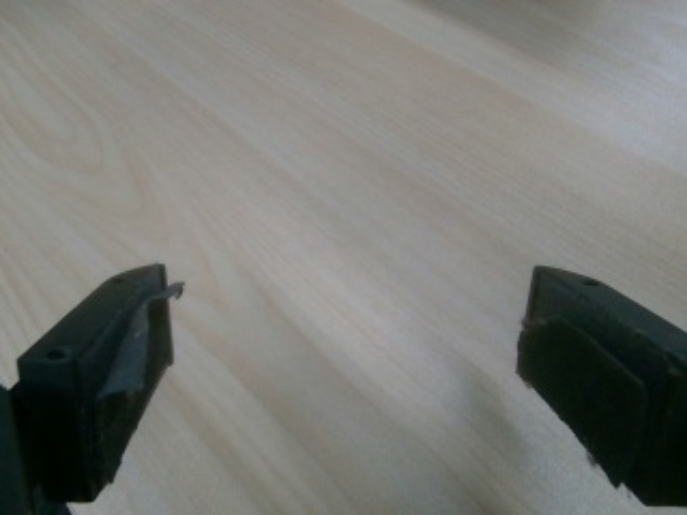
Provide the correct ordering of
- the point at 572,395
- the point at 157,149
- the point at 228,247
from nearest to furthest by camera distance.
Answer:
the point at 572,395 < the point at 228,247 < the point at 157,149

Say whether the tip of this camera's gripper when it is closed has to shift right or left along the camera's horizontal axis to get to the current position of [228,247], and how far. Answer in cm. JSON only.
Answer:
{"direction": "left", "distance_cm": 3.6}

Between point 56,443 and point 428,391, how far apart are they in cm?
8.7

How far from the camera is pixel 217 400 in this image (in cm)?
12.4

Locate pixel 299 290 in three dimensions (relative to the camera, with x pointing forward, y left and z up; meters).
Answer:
(0.138, 0.013, -0.010)

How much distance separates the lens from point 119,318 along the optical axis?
71 mm

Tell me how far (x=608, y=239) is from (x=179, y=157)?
0.468 ft

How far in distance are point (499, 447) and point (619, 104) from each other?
0.397 ft

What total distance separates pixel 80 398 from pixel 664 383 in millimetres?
79

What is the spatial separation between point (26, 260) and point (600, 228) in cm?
18.3

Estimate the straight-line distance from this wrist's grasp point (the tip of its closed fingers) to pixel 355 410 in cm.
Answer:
3.4

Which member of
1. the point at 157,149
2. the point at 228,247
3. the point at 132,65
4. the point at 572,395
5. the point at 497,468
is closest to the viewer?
the point at 572,395

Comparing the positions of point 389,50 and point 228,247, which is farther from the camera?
point 389,50

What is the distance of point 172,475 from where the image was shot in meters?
0.115

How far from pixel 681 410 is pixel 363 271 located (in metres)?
0.085

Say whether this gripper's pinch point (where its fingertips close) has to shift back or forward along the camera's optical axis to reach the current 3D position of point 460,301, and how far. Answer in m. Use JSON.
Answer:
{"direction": "forward", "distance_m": 0.021}

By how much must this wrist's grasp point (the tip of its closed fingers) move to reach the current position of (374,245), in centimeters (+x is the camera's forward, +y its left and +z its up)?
(3.1, -1.1, 1.0)

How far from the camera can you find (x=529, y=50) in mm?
179

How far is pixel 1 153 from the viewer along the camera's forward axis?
177 mm

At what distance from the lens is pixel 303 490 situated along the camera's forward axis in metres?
0.112

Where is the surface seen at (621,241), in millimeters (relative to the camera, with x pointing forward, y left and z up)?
(139, -78, 5)

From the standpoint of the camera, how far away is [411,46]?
0.185 m

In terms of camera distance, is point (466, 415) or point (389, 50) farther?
point (389, 50)

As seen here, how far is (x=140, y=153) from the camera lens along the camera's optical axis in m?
0.170

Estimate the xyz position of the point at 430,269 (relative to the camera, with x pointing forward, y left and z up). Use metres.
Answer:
(0.139, -0.025, -0.003)

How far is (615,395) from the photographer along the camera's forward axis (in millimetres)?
74

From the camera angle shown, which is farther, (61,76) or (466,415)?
(61,76)
